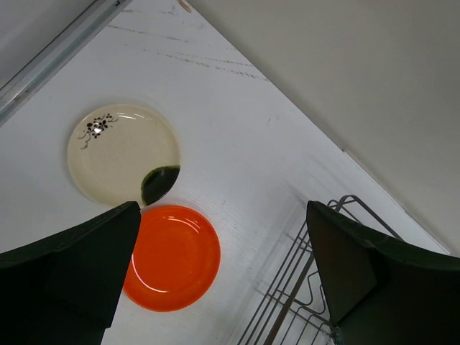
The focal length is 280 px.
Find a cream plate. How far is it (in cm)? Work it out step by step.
Position in the image: (123, 156)
Opposite edges: (67, 154), (179, 154)
Size in the image = 179 - 67 = 112 px
True size ≈ 15.2 cm
Distance from the camera = focal length × true size / size in the image = 280 × 15.2 / 112 = 38.0 cm
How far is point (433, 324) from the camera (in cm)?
5.9
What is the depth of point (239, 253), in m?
0.47
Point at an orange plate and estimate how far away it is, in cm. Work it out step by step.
Position in the image: (173, 269)
Opposite edges: (161, 311), (189, 208)
Size in the image = √((189 - 161)² + (311 - 208)²) = 107 px
True size ≈ 15.1 cm
Distance from the camera = focal length × true size / size in the image = 280 × 15.1 / 107 = 39.5 cm
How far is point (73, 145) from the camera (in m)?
0.38
